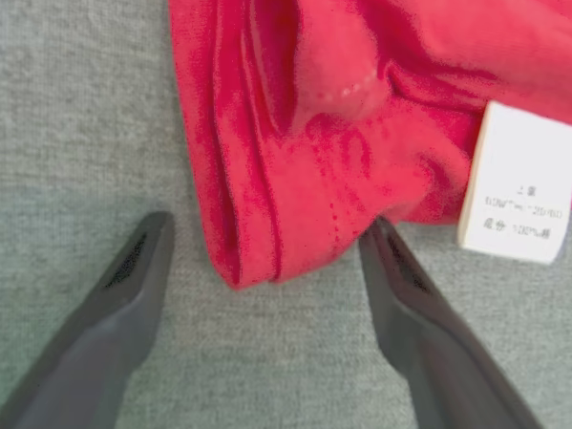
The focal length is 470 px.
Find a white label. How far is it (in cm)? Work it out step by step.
Position in the image: (530, 148)
Endpoints: (506, 256), (537, 116)
Span in pixels = √((537 - 506)² + (256 - 116)²) = 143 px
Actual span ≈ 3.2 cm
Depth = focal length × actual span / span in pixels = 470 × 3.2 / 143 = 10.5 cm
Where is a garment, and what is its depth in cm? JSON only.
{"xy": [390, 0], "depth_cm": 8.1}
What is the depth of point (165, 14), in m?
0.09
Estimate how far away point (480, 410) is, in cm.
6.3
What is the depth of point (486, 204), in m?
0.10
